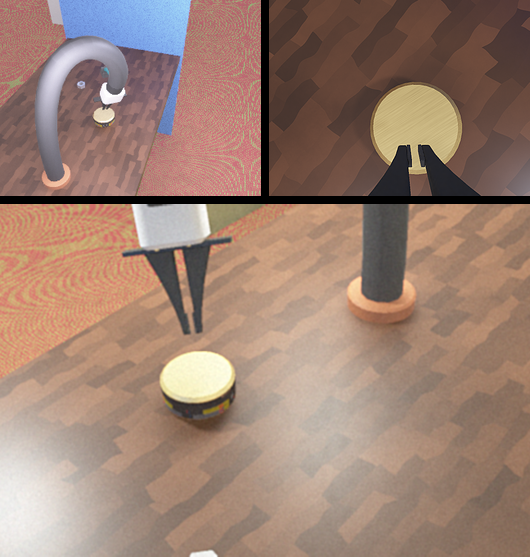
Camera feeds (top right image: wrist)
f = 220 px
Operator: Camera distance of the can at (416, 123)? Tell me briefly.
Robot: In camera coordinates, the can at (416, 123) has a depth of 19.9 cm.
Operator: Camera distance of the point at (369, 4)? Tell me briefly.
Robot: In camera coordinates, the point at (369, 4) has a depth of 27.5 cm.
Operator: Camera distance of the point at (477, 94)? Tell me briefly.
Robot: In camera coordinates, the point at (477, 94) has a depth of 23.2 cm.
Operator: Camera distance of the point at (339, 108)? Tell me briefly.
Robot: In camera coordinates, the point at (339, 108) has a depth of 25.0 cm.
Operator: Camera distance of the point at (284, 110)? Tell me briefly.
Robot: In camera coordinates, the point at (284, 110) has a depth of 25.9 cm.
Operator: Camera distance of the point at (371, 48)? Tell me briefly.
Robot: In camera coordinates, the point at (371, 48) has a depth of 26.1 cm.
